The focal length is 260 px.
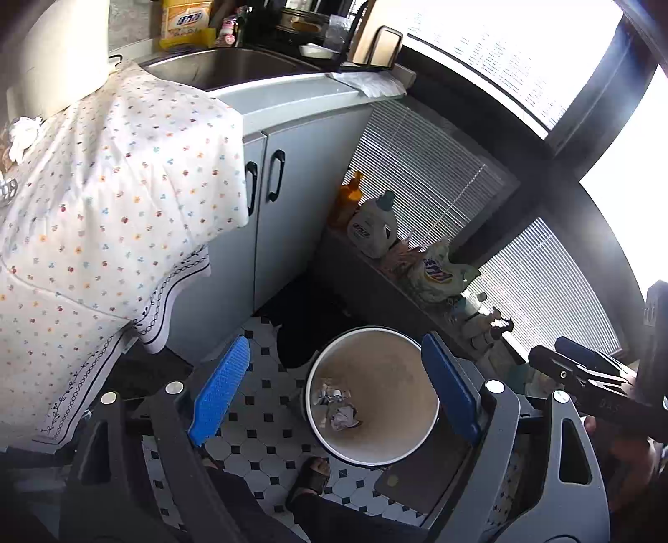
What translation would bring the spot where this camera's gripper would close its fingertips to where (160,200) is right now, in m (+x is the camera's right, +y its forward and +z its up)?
(-0.196, 0.106, 0.111)

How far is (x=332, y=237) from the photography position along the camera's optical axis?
942 millimetres

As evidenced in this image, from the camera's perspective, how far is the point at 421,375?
0.433 metres

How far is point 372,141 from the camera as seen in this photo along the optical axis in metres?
0.762

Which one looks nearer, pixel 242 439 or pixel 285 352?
pixel 242 439

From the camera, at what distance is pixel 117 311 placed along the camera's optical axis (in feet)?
0.807

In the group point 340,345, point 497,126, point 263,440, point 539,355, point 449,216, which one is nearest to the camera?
point 539,355

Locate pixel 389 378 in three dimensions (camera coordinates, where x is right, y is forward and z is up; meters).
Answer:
(0.122, 0.512, -0.241)

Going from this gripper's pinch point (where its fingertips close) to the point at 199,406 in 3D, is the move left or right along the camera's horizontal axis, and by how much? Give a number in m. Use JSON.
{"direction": "left", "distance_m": 0.042}

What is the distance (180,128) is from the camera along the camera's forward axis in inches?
8.69

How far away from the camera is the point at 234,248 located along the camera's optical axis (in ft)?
1.723

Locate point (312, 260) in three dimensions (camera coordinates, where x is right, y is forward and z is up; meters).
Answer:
(-0.089, 1.107, 0.033)

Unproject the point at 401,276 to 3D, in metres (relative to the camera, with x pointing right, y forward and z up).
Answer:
(0.244, 0.895, -0.031)

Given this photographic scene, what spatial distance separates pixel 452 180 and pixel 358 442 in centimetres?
72.9

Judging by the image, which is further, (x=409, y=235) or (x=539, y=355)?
(x=409, y=235)

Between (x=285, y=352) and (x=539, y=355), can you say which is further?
(x=285, y=352)

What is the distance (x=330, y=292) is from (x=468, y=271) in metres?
0.644

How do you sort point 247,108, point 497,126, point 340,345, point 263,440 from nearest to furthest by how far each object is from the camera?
1. point 247,108
2. point 340,345
3. point 497,126
4. point 263,440

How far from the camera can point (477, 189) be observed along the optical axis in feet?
2.085

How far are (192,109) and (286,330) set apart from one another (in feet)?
3.139

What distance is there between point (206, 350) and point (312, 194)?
0.663m

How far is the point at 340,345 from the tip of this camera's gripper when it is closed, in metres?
0.318

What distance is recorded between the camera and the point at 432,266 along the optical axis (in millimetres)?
778

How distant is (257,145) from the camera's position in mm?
354

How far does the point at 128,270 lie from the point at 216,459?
90.8cm

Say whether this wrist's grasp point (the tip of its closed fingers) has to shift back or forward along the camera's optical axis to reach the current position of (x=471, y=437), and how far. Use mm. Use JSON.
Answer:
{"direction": "back", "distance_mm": 72}

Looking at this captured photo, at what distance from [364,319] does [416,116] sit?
0.865 metres
